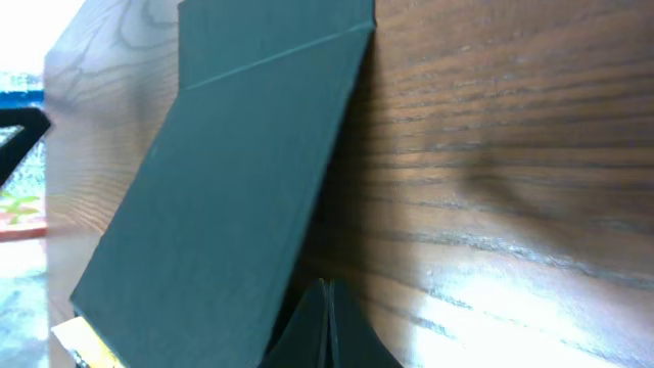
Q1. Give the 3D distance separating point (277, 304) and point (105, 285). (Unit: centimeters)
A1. 15.2 centimeters.

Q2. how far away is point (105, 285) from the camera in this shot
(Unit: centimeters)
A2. 20.6 centimeters.

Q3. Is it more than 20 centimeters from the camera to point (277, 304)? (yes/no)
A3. No.

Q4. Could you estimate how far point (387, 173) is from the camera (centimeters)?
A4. 15.2 centimeters.

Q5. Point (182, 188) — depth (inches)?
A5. 7.8 inches.

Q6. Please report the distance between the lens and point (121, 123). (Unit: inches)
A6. 15.5 inches.

